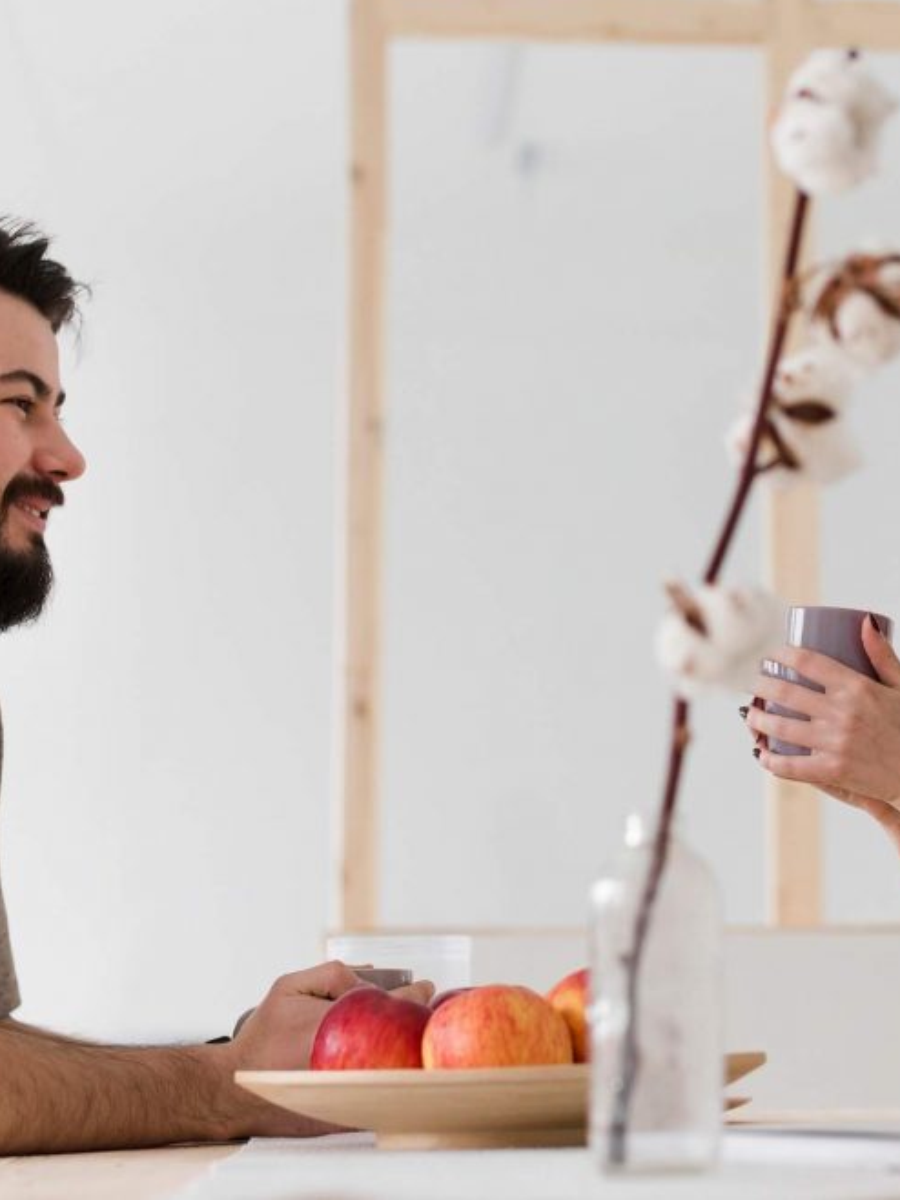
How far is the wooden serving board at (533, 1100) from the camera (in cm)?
113.3
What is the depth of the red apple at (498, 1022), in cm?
117.3
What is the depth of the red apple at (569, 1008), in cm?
123.4
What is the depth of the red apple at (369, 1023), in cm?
120.5
